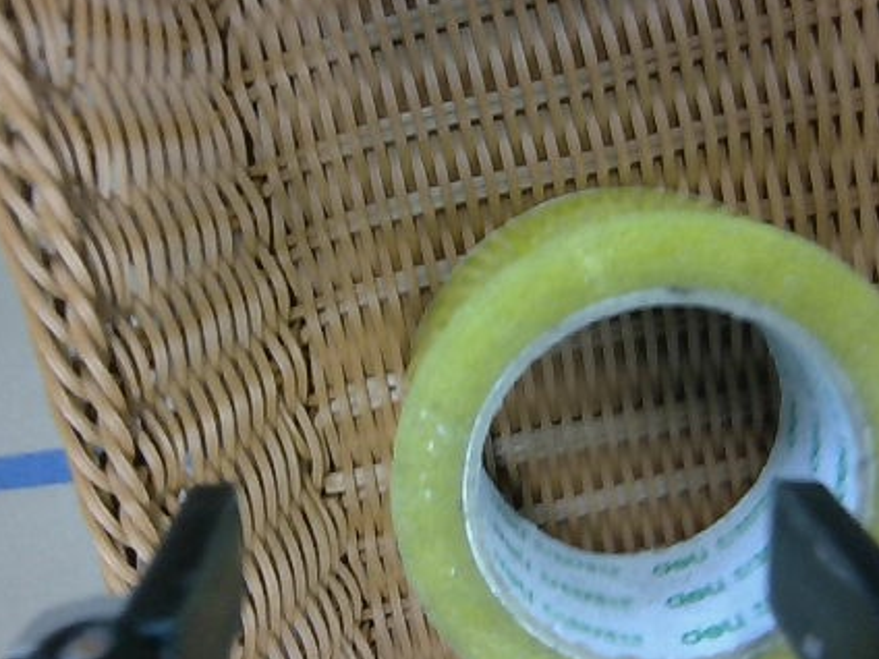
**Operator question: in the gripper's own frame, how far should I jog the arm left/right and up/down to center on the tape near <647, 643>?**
right by 33 mm, then down by 48 mm

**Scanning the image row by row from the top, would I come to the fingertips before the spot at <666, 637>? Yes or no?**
yes

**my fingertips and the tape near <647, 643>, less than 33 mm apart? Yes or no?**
no

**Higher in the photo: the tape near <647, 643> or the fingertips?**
the fingertips

